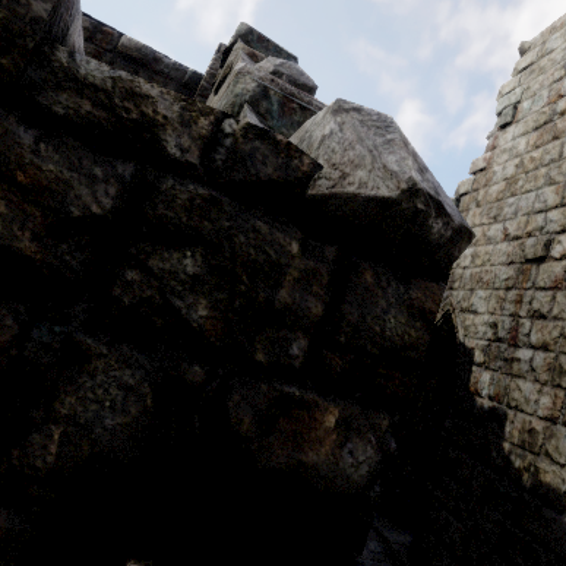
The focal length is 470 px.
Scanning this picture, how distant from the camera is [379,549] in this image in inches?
291

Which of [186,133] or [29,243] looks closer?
[29,243]

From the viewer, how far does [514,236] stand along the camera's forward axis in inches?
278

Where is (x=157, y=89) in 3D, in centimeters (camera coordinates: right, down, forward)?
(-34, -54, 134)

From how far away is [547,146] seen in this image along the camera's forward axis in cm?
695

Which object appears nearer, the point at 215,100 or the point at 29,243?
the point at 29,243

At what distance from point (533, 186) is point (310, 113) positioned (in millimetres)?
5758

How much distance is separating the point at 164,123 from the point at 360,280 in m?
0.76

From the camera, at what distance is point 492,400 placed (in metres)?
6.34

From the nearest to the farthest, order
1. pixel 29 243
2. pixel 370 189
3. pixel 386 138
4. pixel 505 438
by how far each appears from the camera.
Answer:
pixel 29 243, pixel 370 189, pixel 386 138, pixel 505 438

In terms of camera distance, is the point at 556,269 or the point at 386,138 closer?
the point at 386,138

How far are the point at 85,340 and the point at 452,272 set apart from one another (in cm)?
824

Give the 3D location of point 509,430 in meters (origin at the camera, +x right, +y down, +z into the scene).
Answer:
(2.96, 1.90, 5.82)

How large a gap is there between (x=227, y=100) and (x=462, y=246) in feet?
5.39

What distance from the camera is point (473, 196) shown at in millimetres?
8817

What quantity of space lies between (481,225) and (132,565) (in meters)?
8.17

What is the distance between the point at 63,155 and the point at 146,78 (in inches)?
399

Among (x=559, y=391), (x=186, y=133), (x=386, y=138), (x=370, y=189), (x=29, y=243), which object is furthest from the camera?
(x=559, y=391)

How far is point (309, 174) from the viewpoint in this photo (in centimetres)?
148

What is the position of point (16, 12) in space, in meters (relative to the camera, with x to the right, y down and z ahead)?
(-0.62, -0.65, 1.17)

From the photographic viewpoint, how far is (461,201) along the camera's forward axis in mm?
9245

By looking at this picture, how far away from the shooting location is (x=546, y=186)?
6.67m

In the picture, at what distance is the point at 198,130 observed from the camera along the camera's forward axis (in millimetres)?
1375
